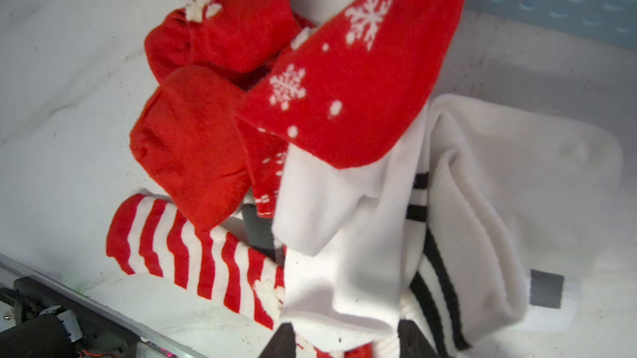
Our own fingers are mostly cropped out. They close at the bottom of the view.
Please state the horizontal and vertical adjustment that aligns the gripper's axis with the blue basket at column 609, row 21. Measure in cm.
right 12.2 cm, up 10.2 cm

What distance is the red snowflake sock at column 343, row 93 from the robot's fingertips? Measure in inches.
3.4 in

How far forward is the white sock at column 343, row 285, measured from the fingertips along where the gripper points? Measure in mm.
27 mm

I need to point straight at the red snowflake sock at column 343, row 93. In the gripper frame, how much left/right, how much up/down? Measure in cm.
left 0.2 cm, up 7.6 cm

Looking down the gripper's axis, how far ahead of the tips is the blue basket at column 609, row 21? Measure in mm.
76 mm

